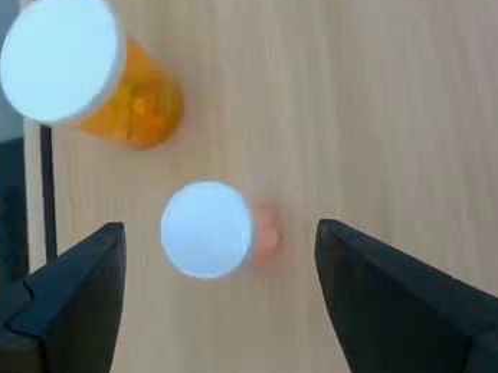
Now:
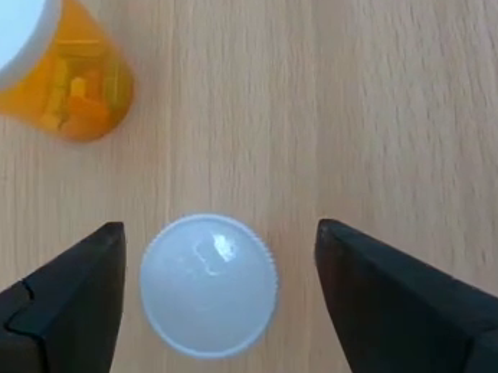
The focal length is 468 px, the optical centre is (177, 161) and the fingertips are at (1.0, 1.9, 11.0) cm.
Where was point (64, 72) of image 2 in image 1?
[127, 95]
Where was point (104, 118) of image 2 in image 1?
[161, 128]
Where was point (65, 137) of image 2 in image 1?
[132, 146]
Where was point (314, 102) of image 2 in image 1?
[332, 103]
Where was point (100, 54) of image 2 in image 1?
[153, 77]
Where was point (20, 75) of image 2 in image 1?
[101, 104]
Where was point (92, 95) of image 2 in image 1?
[151, 111]
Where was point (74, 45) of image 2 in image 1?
[134, 75]
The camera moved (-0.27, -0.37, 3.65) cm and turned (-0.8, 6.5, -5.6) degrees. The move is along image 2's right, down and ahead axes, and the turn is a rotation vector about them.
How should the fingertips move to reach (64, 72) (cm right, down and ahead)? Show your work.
In image 1: (127, 95)
Lens distortion: small, but the point shifts too little to triangulate reliably
Estimated depth ≈ 12.1 cm
Right of the camera = (x - centre x) · depth / focal length = (64 - 177) · 12.1 / 468 = -2.9 cm
Down from the camera = (y - centre y) · depth / focal length = (72 - 161) · 12.1 / 468 = -2.3 cm
Offset = (right, down, depth) - fingertips = (-2.9, -2.3, 12.1) - (1.0, 1.9, 11.0) = (-3.9, -4.2, 1.1) cm
If I closed now, would that point be between the fingertips? no
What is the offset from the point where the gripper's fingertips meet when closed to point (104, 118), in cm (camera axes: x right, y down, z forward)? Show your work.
In image 1: (161, 128)
Lens distortion: small
Without the rotation = (161, 128) rotated by (0.8, -6.5, 5.6) degrees = (111, 117)
Disparity in x = 111 - 104 = 7 px, too small to triangulate
Estimated depth ≈ 15.2 cm
Right of the camera = (x - centre x) · depth / focal length = (104 - 177) · 15.2 / 468 = -2.4 cm
Down from the camera = (y - centre y) · depth / focal length = (118 - 161) · 15.2 / 468 = -1.4 cm
Offset = (right, down, depth) - fingertips = (-2.4, -1.4, 15.2) - (1.0, 1.9, 11.0) = (-3.4, -3.3, 4.2) cm
If I closed now, would that point be between the fingertips? no
